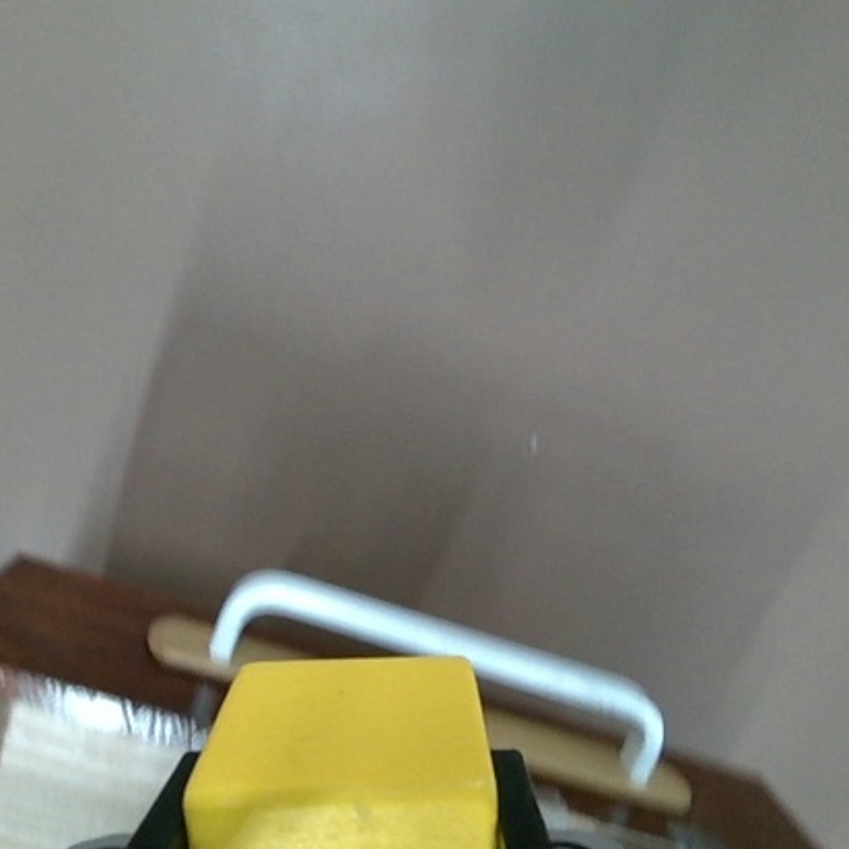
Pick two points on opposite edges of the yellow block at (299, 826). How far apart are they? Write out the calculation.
Real size ≈ 4.9 cm
Edges: (188, 829), (497, 821)
Size in the image = sqrt((497 - 188)^2 + (829 - 821)^2) = 309 px
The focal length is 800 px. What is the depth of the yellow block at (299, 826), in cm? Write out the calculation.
Depth = focal length * real size / size in the image = 800 * 4.9 / 309 = 12.7 cm
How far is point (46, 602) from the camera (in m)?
0.262
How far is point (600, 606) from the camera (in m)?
0.439
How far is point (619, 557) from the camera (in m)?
0.430
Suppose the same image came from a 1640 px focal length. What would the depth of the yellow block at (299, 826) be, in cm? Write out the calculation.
Depth = focal length * real size / size in the image = 1640 * 4.9 / 309 = 26.0 cm
